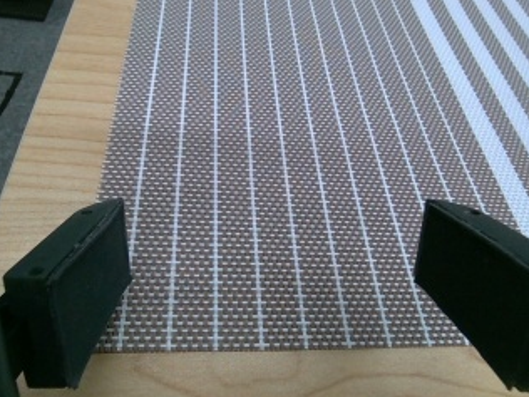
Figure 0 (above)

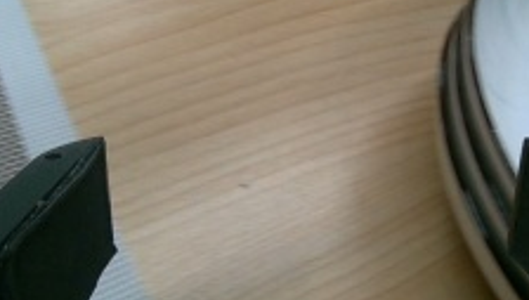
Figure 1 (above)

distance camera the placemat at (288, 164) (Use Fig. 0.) 13.8 cm
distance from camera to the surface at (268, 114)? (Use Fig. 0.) 14.9 cm
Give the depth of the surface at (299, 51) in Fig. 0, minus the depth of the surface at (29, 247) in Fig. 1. 10.8 cm
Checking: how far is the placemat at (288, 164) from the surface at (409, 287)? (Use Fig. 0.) 5.9 cm
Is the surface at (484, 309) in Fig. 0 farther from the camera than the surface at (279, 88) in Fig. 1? no
